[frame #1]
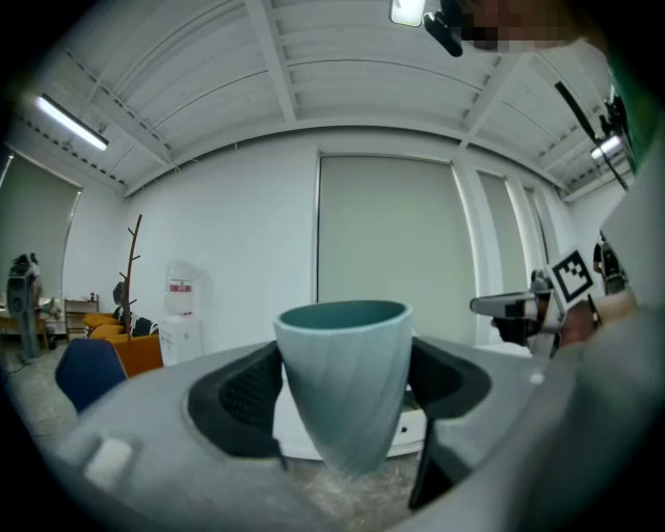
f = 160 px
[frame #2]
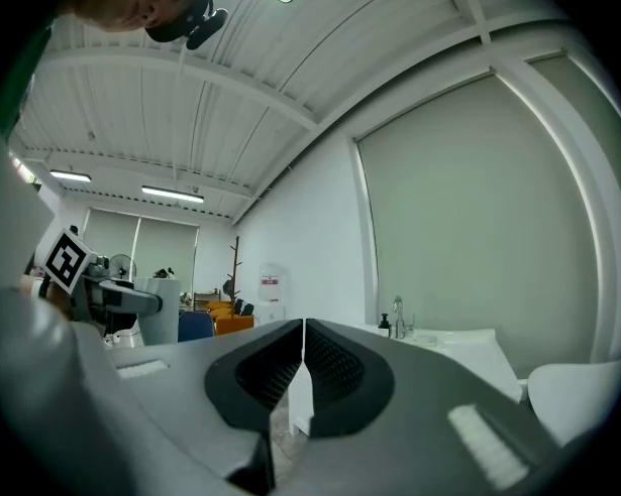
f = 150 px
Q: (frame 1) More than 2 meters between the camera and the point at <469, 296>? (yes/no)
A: no
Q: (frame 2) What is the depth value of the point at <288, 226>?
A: 2.01 meters
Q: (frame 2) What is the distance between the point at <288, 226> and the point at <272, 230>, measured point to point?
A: 0.48 meters
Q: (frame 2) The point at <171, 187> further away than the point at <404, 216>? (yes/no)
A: yes
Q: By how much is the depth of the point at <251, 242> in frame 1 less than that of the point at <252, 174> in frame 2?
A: 1.25 meters
